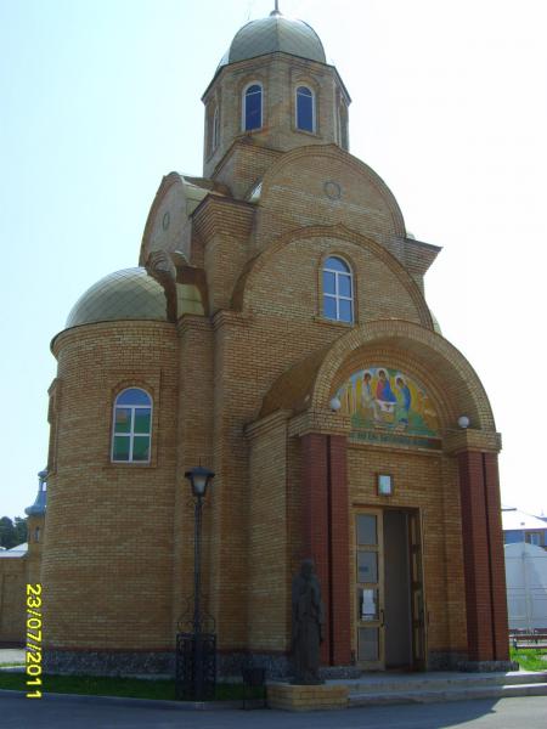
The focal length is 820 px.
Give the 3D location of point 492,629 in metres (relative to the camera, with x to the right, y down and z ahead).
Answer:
(3.53, 4.27, 13.20)

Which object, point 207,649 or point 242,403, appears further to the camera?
point 242,403

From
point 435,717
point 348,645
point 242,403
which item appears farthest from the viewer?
point 242,403

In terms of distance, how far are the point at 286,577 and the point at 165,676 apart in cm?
275

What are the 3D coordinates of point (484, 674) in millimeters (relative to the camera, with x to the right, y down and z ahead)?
(3213, 4732, 12508)

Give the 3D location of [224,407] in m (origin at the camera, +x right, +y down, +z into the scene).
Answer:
(-0.83, 0.73, 13.80)

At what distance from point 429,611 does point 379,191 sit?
8.60 metres

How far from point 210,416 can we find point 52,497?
323cm

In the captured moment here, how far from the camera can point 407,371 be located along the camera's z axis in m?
14.6

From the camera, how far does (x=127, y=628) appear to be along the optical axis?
13352 millimetres

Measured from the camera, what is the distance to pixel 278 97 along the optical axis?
60.0ft

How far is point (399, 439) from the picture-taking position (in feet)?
46.3

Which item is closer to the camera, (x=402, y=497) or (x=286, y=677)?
(x=286, y=677)

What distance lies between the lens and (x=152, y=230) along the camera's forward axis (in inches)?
738

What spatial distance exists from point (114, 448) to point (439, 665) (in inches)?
258

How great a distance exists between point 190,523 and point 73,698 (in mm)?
3576

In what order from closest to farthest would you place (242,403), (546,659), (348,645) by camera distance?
1. (348,645)
2. (242,403)
3. (546,659)

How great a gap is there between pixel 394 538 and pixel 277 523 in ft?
9.46

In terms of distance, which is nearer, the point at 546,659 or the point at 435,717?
the point at 435,717

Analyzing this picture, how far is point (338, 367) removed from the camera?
1289 cm

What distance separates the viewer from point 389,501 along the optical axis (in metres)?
13.8

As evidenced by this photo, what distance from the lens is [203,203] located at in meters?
15.5

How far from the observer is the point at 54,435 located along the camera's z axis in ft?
51.4
